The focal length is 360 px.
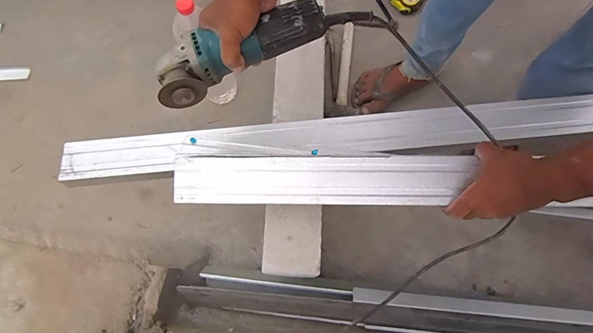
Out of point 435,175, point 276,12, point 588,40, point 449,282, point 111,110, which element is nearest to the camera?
point 276,12

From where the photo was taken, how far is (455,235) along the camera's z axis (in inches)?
31.80

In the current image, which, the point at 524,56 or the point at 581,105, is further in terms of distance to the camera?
the point at 524,56

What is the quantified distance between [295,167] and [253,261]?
342 millimetres

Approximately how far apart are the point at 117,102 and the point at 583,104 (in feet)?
3.339

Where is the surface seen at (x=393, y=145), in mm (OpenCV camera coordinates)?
(170, -38, 633)

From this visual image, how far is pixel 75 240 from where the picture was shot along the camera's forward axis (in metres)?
0.813

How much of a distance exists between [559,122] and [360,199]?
1.340 feet

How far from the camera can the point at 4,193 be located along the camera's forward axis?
857mm

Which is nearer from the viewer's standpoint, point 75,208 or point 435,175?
point 435,175

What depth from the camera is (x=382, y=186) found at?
0.544 meters

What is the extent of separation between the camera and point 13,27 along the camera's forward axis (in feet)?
3.304

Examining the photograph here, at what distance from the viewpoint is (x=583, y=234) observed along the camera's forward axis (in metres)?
0.786

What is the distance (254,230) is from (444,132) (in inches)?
17.72

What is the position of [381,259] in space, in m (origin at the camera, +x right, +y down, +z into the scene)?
(0.189, 0.207, 0.805)

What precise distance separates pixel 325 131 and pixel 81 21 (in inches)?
32.87

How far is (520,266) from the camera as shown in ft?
2.579

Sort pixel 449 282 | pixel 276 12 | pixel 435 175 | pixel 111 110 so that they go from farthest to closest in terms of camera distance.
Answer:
1. pixel 111 110
2. pixel 449 282
3. pixel 435 175
4. pixel 276 12

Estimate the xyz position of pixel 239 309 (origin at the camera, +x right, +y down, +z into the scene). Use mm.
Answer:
(-115, 288, 728)

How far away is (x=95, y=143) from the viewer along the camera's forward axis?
0.655 meters

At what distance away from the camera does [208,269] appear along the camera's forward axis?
0.745m

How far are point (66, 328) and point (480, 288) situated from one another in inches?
35.00

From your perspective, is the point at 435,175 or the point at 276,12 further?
the point at 435,175
